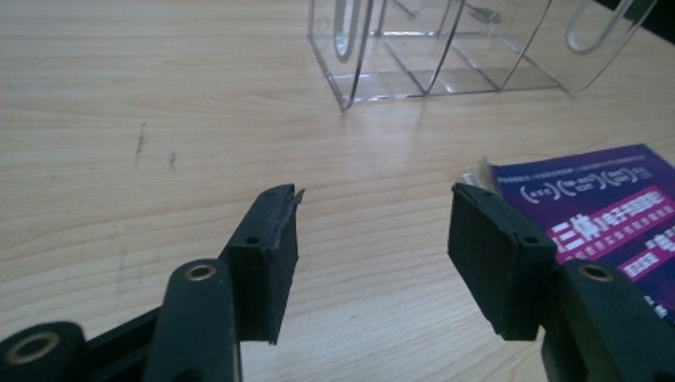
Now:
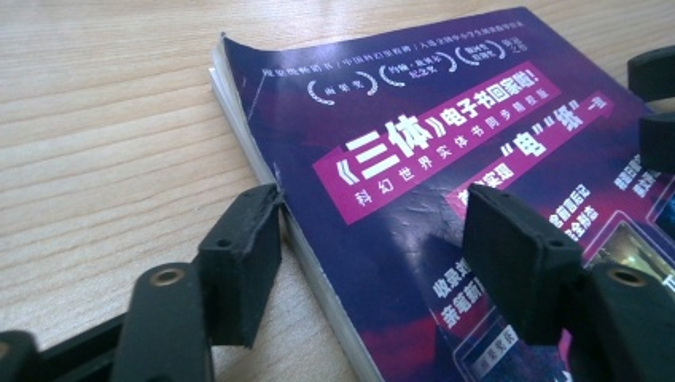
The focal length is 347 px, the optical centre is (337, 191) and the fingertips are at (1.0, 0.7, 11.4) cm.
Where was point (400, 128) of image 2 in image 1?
[579, 222]
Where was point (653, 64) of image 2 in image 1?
out of view
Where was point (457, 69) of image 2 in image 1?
[606, 187]
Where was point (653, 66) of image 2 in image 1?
out of view
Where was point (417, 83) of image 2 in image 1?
[583, 194]
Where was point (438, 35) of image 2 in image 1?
[588, 162]
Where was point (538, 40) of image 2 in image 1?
[658, 170]
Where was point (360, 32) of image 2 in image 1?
[533, 154]
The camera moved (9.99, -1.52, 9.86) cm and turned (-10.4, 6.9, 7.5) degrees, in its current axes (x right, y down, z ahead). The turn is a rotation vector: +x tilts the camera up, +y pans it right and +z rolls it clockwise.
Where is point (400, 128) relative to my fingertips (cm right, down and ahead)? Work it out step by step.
Same point in image 1: (579, 222)
Lens distortion: small
With the camera's turn undone = (579, 222) rotated by (10.4, -6.9, -7.5) degrees = (521, 132)
Disparity in x = 521 - 400 = 121 px
Pixels from centre = 521 - 337 = 184 px
Depth = (focal length · move right - pixels from centre · move ahead) / disparity = (347 · 9.99 - 184 · 9.86) / 121 = (3466.53 - 1814.24) / 121 = 1652.29 / 121 = 13.7 cm
Right of the camera = (x - centre x) · depth / focal length = (400 - 337) · 13.7 / 347 = 2.5 cm
Down from the camera = (y - centre y) · depth / focal length = (128 - 191) · 13.7 / 347 = -2.5 cm
Offset = (right, down, depth) - fingertips = (2.5, -2.5, 13.7) - (1.0, 0.7, 11.4) = (1.5, -3.2, 2.3) cm
If I closed now, would that point be between the fingertips? no
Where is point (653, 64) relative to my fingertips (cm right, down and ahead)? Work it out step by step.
Same point in image 1: out of view, so can't triangulate
Depth ≈ 16.8 cm
Right of the camera = (x - centre x) · depth / focal length = (653 - 337) · 16.8 / 347 = 15.3 cm
Down from the camera = (y - centre y) · depth / focal length = (64 - 191) · 16.8 / 347 = -6.1 cm
Offset = (right, down, depth) - fingertips = (15.3, -6.1, 16.8) - (1.0, 0.7, 11.4) = (14.3, -6.8, 5.4) cm
If I closed now, would that point be between the fingertips? no
